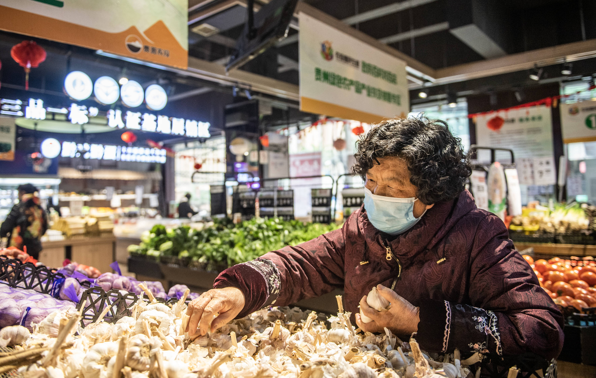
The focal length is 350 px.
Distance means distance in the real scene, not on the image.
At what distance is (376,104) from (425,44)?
12.8 ft

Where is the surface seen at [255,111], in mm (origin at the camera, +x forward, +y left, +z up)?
(8523, 1038, 1885)

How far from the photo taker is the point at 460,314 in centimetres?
105

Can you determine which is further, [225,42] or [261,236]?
[225,42]

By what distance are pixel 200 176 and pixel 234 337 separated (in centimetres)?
1237

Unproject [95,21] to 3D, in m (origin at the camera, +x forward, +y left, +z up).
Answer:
(2.18, 1.26, 1.03)

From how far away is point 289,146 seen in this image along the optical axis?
407 inches

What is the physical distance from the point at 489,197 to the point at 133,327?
3.62 m

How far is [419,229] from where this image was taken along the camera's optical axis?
1.28m

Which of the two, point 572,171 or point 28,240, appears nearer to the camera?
point 28,240

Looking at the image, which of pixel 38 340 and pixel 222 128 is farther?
pixel 222 128

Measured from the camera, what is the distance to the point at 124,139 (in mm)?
7605

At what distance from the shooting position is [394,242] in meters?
1.33

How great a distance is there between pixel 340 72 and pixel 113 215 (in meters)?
7.69

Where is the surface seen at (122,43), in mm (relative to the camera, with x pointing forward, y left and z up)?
(2291, 1143, 949)

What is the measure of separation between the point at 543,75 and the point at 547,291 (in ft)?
19.2

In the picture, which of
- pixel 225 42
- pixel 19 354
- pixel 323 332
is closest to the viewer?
pixel 19 354

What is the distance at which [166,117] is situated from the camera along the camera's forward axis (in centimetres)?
653

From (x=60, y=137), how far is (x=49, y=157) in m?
3.10

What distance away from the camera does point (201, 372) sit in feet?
2.69

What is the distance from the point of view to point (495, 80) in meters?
7.68

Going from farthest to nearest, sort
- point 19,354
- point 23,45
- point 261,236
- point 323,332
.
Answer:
point 23,45, point 261,236, point 323,332, point 19,354

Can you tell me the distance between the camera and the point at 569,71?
16.8 feet
